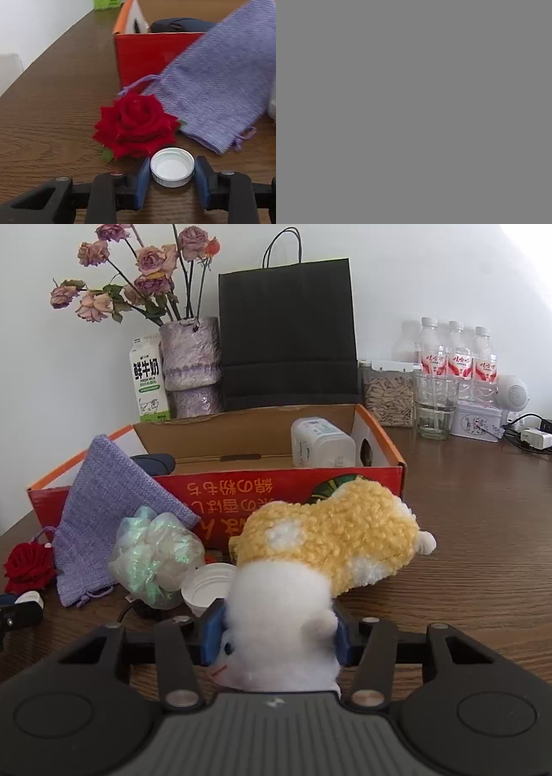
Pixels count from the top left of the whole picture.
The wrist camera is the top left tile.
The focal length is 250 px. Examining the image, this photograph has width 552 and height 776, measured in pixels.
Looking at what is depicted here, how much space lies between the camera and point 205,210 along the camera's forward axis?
0.474 feet

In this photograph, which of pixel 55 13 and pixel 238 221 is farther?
pixel 55 13

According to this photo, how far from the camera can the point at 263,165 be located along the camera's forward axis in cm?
16.7

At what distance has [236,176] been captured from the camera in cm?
9.8

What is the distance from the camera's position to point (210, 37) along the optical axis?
0.186 metres

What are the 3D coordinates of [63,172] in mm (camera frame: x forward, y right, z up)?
(182, -58, -46)

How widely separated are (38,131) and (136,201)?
0.505ft

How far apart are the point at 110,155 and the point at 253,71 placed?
139 millimetres

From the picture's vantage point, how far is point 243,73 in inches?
7.88

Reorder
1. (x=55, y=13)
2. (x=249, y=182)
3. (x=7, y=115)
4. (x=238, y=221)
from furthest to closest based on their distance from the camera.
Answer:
(x=55, y=13), (x=7, y=115), (x=249, y=182), (x=238, y=221)

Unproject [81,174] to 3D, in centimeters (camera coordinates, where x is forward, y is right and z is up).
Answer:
(18.0, -4.3, -4.6)

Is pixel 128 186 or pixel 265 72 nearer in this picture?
pixel 128 186

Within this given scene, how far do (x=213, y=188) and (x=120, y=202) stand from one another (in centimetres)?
4.1

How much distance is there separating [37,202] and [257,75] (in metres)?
0.194

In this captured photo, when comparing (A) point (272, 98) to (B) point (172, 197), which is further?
(A) point (272, 98)

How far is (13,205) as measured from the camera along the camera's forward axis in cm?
7.9

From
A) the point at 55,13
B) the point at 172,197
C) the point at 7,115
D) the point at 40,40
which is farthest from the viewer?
the point at 40,40

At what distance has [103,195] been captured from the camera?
0.087 meters

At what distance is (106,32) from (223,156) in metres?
0.348

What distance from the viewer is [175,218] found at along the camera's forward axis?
0.470ft

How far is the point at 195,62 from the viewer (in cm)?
20.0

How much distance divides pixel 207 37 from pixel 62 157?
0.152 m

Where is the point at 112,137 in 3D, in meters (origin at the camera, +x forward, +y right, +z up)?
(0.182, -0.019, -0.019)
